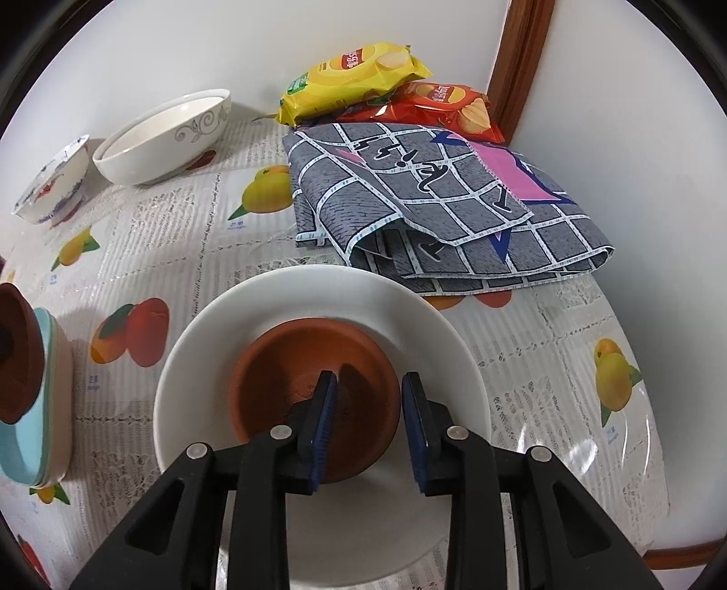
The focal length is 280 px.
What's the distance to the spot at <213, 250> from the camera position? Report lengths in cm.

18.7 cm

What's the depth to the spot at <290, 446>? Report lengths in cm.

7.0 cm

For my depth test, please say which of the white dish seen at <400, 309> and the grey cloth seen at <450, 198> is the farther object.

the grey cloth

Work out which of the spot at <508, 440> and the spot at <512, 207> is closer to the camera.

the spot at <508, 440>

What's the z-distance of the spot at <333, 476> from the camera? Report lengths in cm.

9.2 cm

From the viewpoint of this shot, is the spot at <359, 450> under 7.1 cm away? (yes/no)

no

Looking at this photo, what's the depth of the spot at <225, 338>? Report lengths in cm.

10.3 cm

